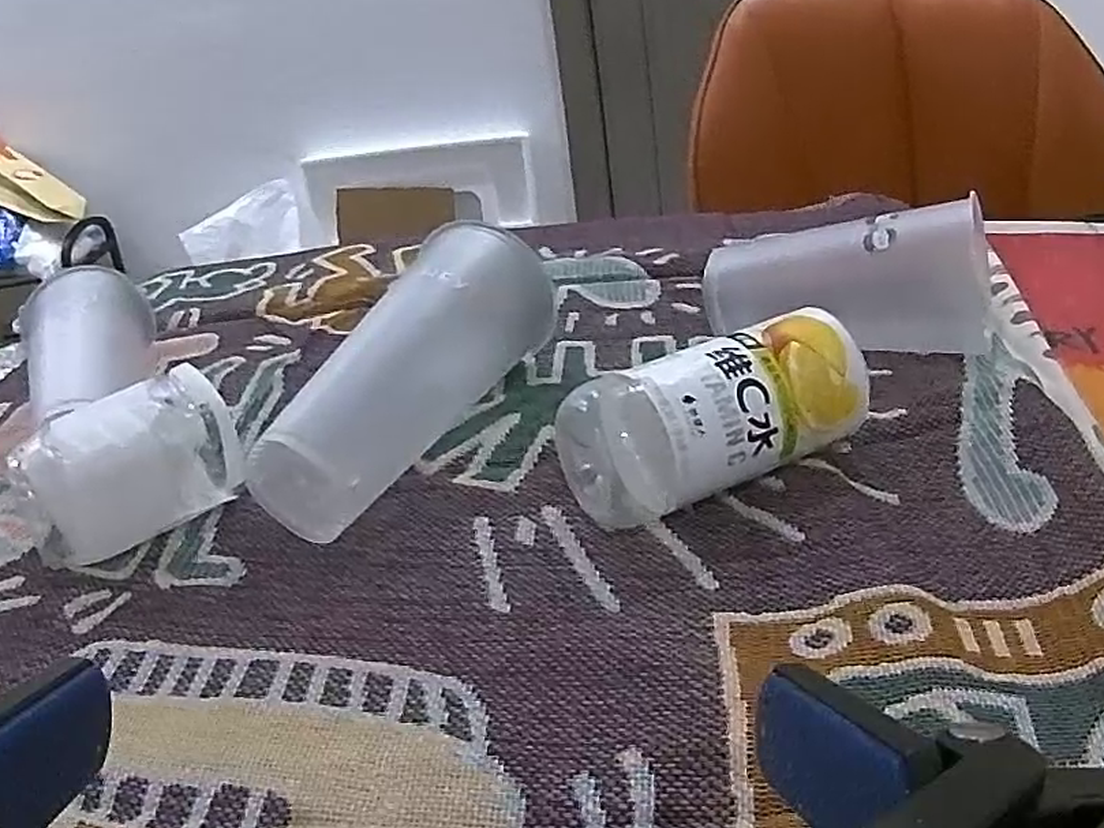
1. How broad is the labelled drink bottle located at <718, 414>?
5.9 cm
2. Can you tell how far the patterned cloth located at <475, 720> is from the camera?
33.5 cm
